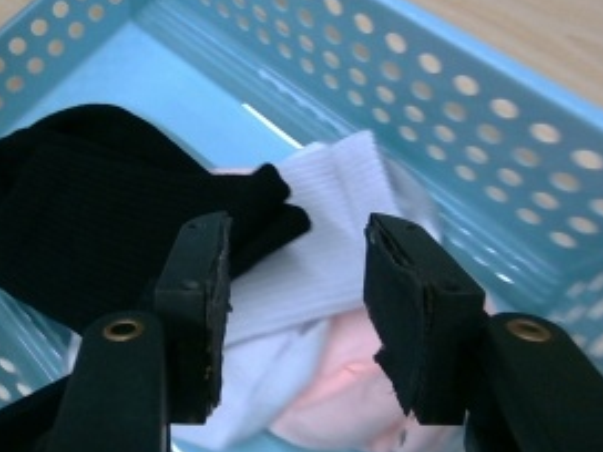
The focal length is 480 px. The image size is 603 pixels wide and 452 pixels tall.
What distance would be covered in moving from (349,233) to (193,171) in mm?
75

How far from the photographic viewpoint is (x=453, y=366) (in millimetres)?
77

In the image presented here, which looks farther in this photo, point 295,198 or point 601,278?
point 295,198

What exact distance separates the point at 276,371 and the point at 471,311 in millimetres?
130

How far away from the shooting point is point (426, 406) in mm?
79

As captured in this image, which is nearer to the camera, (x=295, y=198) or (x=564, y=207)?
(x=564, y=207)

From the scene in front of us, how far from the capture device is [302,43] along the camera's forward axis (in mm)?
223

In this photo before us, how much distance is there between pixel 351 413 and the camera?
0.612 ft

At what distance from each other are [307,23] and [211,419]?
0.561ft

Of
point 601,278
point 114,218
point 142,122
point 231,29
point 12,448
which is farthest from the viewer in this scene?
point 231,29

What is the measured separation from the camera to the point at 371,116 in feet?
0.745

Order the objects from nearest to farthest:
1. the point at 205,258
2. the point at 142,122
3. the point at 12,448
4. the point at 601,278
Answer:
the point at 12,448, the point at 205,258, the point at 601,278, the point at 142,122

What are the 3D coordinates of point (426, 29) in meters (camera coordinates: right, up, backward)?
(0.042, 0.066, -0.166)

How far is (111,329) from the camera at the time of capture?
6.8 cm

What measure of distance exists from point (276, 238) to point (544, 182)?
0.325 ft

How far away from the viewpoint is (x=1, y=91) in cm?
24.0

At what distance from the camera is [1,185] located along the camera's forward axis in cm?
21.9

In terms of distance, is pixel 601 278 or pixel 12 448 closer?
pixel 12 448

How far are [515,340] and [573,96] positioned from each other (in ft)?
0.376

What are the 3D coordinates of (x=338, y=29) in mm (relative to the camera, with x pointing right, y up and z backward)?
(15, 80, -198)

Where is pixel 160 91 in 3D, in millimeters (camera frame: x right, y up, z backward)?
(-79, 75, -261)

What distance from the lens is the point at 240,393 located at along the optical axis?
7.49 inches
